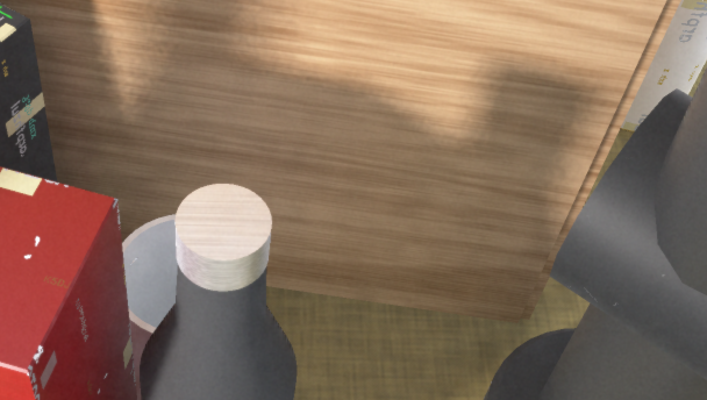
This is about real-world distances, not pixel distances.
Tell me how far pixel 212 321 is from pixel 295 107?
15.6cm

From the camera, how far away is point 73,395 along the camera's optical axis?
360mm

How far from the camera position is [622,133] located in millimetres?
695

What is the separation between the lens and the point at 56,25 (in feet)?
1.462

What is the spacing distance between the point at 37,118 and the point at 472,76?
18.6 cm

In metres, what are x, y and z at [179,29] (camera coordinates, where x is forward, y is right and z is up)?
(0.441, -0.074, 0.072)

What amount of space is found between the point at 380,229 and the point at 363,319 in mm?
69

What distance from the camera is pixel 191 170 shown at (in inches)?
20.18

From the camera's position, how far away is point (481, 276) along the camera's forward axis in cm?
55.8

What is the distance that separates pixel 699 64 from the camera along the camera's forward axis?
0.653m

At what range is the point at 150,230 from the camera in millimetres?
481

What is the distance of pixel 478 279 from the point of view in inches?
22.08

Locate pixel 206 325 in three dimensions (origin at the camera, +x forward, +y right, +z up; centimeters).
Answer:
(34.3, -4.9, -4.1)

